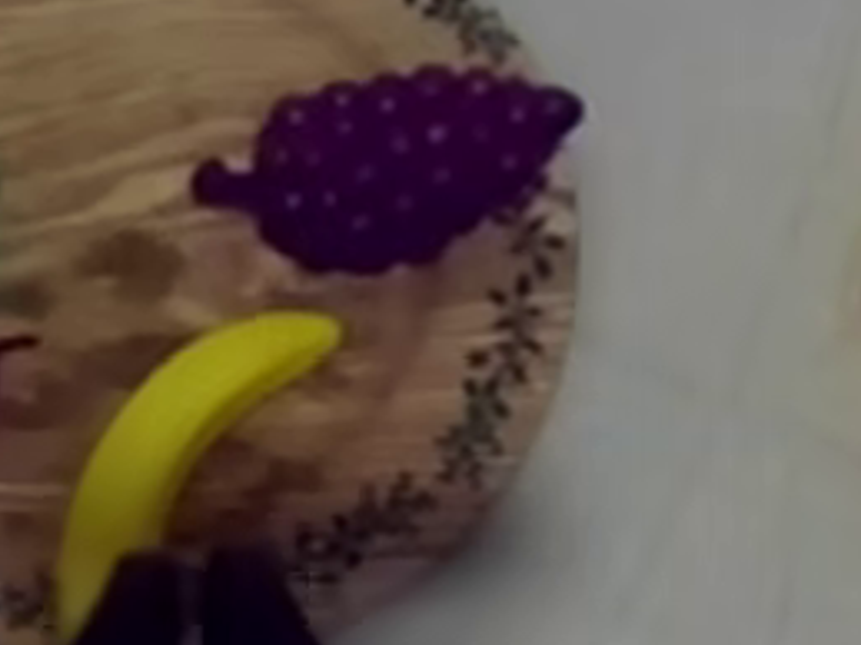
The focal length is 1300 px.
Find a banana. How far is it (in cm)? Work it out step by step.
Location: (254, 350)
Endpoints: (58, 566), (284, 313)
Apparent span = sqrt((284 - 58)**2 + (566 - 313)**2) = 339 px
Real span ~ 10.7 cm
Depth = focal length * real span / apparent span = 1300 * 10.7 / 339 = 41.0 cm
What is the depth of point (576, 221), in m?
0.436
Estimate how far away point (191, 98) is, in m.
0.464
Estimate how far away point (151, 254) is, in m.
0.451
